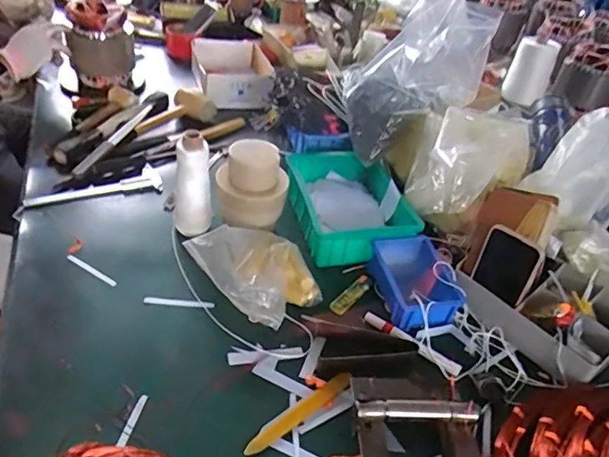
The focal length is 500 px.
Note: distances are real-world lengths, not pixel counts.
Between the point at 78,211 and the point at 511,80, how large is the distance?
1.098m

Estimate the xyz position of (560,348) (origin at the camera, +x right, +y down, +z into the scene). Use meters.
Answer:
(0.325, 0.153, 0.649)

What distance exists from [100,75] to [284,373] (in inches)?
34.87

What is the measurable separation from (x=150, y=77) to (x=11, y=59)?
16.92 inches

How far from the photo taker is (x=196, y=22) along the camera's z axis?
143.7 cm

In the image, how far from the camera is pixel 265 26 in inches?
61.93

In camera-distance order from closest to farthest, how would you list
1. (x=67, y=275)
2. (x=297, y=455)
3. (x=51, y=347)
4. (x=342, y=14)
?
(x=297, y=455) → (x=51, y=347) → (x=67, y=275) → (x=342, y=14)

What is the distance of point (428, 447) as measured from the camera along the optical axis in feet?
1.875

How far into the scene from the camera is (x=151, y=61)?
1.426 metres

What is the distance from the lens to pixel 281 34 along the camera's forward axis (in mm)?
1546

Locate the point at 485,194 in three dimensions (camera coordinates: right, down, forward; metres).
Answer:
(0.270, -0.051, 0.769)

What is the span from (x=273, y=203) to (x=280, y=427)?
0.338 meters

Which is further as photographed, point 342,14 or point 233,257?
point 342,14

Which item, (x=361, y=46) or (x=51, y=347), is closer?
(x=51, y=347)

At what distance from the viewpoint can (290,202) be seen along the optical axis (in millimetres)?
911

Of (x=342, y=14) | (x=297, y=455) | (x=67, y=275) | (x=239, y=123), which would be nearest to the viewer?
(x=297, y=455)

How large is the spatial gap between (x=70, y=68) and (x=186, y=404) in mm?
911

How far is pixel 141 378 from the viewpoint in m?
0.603

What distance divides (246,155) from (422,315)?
343 millimetres

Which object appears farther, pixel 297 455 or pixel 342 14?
pixel 342 14

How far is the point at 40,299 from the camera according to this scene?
0.682 m

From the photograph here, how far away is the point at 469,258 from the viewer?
0.746 metres

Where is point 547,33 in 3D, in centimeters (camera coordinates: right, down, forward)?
(62.3, -50.0, 133.9)
